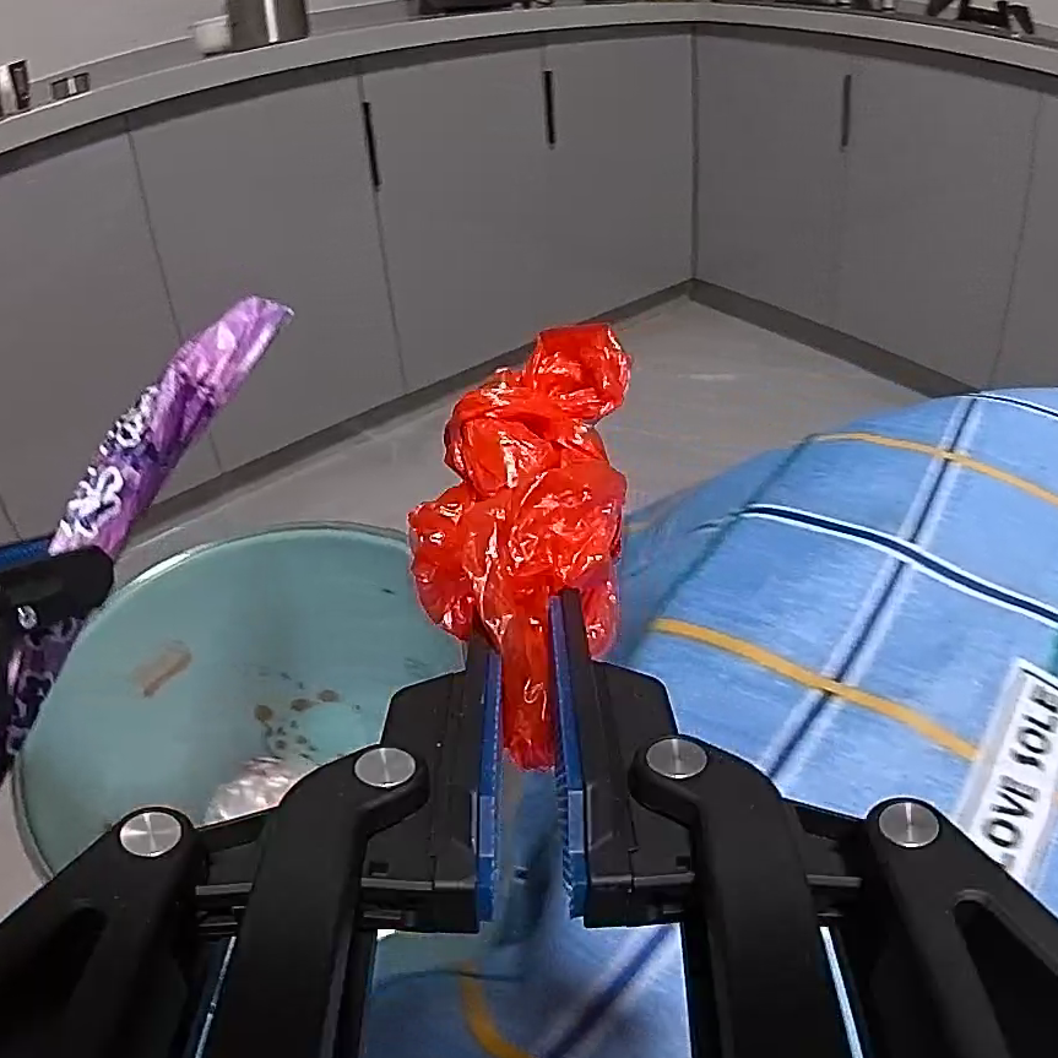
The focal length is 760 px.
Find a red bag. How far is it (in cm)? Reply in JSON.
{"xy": [526, 530], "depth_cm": 13.6}
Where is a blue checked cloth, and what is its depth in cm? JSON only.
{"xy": [915, 552], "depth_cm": 28.1}
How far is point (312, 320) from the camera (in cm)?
129.9
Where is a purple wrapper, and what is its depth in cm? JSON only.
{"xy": [172, 413], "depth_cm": 21.4}
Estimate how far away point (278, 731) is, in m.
0.410
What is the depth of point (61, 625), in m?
0.177
